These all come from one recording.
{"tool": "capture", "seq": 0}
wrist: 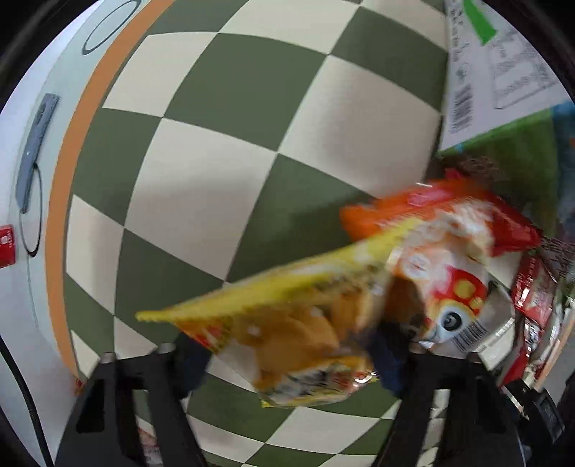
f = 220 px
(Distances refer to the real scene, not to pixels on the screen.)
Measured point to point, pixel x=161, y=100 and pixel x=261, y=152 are 103 mm apart.
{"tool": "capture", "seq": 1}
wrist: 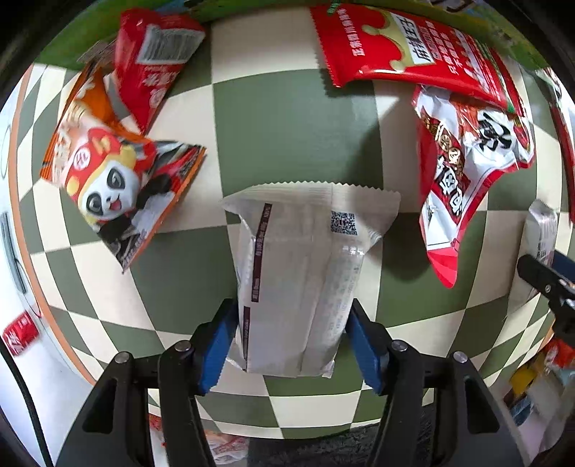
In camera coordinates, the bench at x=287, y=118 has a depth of 98 mm.
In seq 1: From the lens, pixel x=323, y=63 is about 86 mm away.
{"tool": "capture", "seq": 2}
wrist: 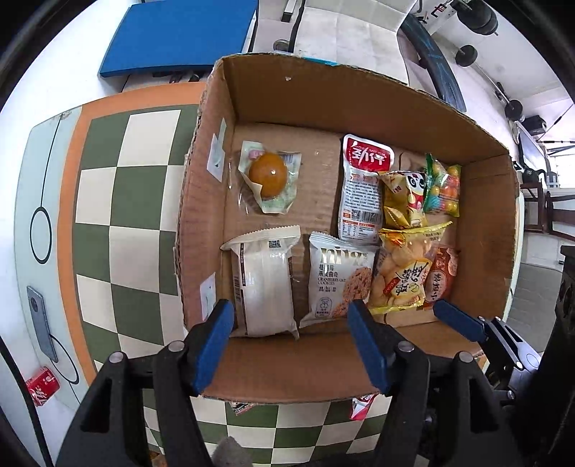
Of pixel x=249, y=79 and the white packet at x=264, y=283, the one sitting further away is the white packet at x=264, y=283.
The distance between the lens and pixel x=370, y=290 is 219 mm.
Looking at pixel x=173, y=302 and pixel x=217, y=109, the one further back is pixel x=173, y=302.
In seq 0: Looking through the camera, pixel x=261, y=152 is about 129 mm away.
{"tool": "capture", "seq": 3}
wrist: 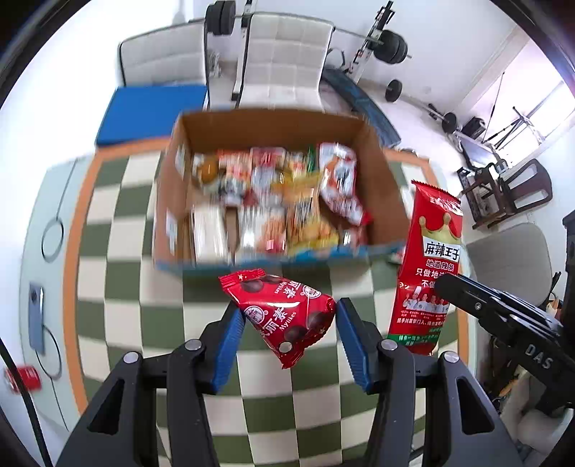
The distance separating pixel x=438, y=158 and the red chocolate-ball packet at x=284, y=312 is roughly 2284 mm.
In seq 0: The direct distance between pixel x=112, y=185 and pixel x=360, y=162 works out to 193 mm.
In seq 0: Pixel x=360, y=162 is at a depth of 124 mm.
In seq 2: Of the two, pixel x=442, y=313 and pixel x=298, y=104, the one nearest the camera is pixel x=442, y=313.
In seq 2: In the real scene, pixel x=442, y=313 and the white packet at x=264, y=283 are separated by 160 mm, point to point.
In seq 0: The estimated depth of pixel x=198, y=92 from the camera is 125 mm.
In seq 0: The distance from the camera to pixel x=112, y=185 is 137 mm.
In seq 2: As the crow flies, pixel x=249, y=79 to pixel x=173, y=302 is 236 mm.
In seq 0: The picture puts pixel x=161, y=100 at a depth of 126 mm.
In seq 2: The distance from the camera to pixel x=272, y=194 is 202 mm.
